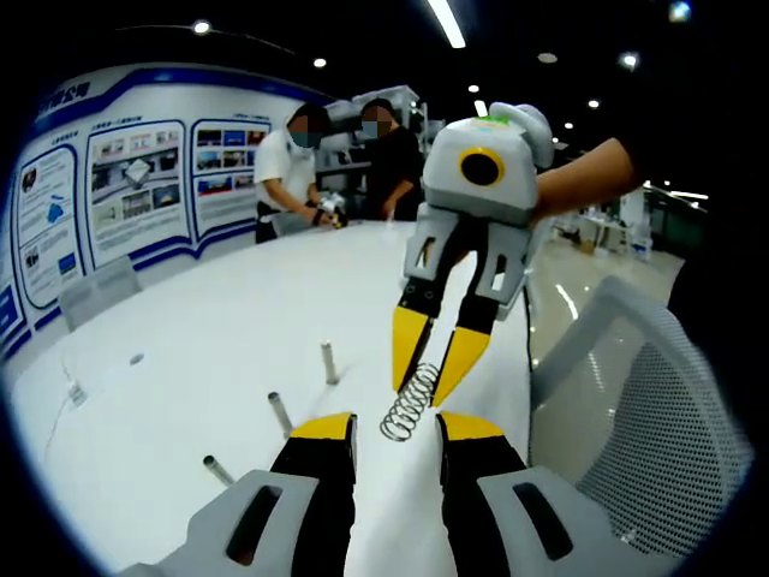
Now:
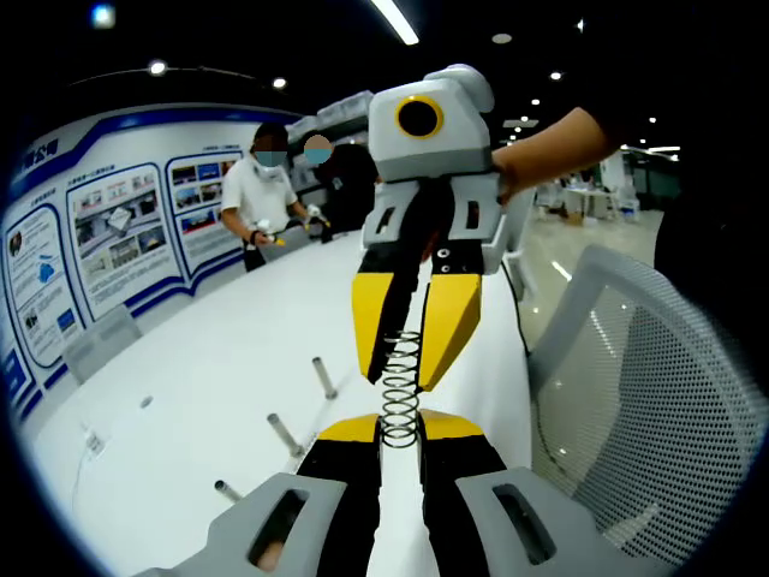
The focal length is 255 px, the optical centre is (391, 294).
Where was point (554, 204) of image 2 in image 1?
[569, 229]
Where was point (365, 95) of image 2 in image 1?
[403, 90]
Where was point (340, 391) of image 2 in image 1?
[342, 378]
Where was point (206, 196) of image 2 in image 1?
[227, 162]
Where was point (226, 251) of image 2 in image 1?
[238, 220]
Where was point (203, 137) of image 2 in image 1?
[234, 104]
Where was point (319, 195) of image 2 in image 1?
[339, 180]
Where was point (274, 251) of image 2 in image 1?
[286, 228]
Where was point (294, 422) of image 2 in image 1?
[293, 404]
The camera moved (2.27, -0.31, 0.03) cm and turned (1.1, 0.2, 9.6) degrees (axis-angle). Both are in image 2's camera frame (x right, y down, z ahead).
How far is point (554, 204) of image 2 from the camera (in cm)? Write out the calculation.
Same point in image 1: (569, 229)
Lens distortion: too large to triangulate
Depth ≈ 404.2 cm
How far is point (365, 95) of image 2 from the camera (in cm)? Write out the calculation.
Same point in image 1: (403, 90)
Lens distortion: too large to triangulate
Depth ≈ 181.7 cm
